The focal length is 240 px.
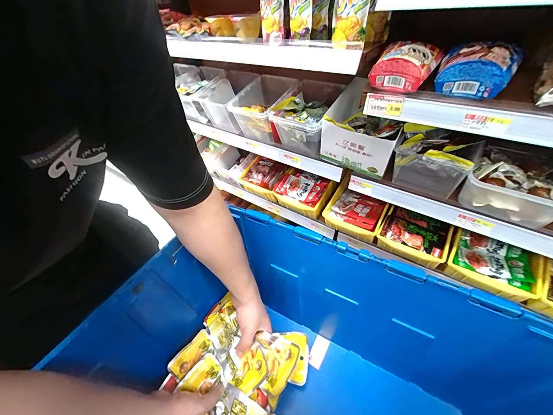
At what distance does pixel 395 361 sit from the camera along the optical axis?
1.517ft

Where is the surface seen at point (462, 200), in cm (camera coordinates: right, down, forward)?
(43.8, -1.7, 55.8)

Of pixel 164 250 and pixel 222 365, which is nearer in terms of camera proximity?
pixel 164 250

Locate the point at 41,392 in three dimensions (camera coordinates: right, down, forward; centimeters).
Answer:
(-22.7, 17.8, 22.9)

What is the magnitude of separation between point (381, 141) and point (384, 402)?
1.733 feet

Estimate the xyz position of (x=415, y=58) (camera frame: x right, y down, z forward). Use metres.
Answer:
(0.259, -0.279, 0.443)

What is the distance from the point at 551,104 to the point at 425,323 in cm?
40.0

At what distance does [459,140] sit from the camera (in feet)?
1.58

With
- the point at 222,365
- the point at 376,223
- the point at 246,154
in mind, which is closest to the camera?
the point at 222,365

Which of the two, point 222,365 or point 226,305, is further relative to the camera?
point 226,305

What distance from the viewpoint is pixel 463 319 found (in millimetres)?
329

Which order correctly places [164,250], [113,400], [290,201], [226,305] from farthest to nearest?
[290,201] → [226,305] → [164,250] → [113,400]

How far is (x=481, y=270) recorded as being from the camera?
618 mm

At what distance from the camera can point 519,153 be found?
1.933 ft

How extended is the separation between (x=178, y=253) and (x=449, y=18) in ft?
2.04

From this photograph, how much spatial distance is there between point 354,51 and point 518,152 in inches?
19.32

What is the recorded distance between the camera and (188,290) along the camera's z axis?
47.0 centimetres

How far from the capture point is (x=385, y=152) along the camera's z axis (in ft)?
1.73

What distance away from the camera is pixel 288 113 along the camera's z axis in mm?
687

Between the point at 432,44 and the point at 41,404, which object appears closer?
the point at 41,404

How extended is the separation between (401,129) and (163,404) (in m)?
0.68

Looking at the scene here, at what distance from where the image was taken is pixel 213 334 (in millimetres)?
496

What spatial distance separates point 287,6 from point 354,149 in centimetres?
36.8
